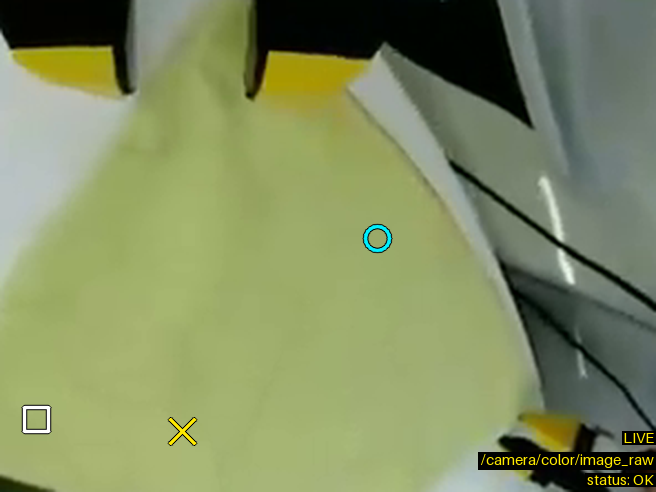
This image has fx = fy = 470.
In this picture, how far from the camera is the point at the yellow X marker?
Approx. 18.6 centimetres

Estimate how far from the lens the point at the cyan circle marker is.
Approx. 17.6 centimetres

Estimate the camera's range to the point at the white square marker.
Approx. 14.7 centimetres

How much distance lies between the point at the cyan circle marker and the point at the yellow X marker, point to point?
Approx. 11.6 centimetres

